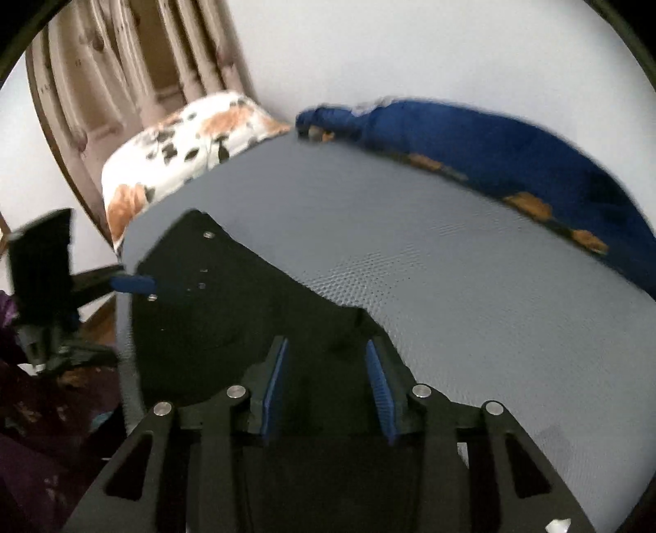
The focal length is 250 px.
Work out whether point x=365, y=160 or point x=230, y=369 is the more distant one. point x=365, y=160
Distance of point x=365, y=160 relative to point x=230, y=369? 16.1 inches
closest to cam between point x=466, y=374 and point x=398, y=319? point x=466, y=374
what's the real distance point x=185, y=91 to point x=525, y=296 48.1 inches
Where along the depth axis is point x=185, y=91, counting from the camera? 27.8 inches
